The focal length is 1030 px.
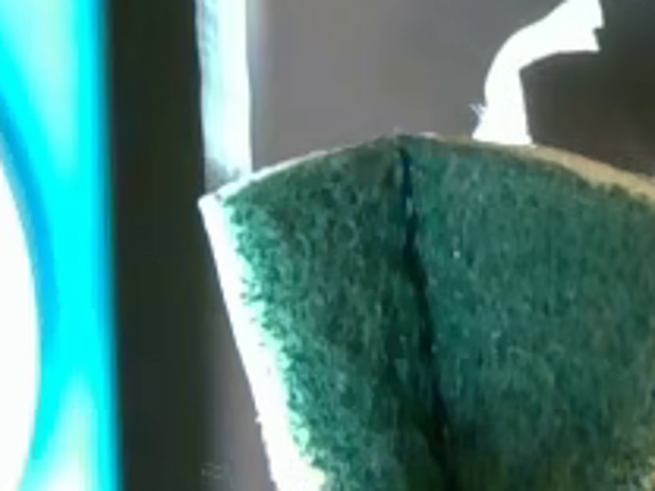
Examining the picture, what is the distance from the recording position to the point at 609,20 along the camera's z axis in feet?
0.63

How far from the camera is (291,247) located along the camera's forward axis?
0.309ft

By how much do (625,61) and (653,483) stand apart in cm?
12.4

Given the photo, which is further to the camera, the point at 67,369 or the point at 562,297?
the point at 67,369

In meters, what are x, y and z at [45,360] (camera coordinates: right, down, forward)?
(-0.064, 0.027, 0.251)

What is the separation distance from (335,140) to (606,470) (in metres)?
0.14

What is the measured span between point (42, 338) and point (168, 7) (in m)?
0.09

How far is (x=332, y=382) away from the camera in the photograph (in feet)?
0.30

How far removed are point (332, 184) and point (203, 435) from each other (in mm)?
148

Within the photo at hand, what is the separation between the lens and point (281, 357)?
94 millimetres

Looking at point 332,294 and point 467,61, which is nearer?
point 332,294

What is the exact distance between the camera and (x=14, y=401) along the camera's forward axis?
0.25 metres

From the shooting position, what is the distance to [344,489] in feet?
0.29

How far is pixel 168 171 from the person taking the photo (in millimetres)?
212

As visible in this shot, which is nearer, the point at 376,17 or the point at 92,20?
the point at 376,17

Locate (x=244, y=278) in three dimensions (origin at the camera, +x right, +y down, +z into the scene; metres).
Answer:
(-0.007, 0.003, 0.097)

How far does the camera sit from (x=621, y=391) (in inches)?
3.37
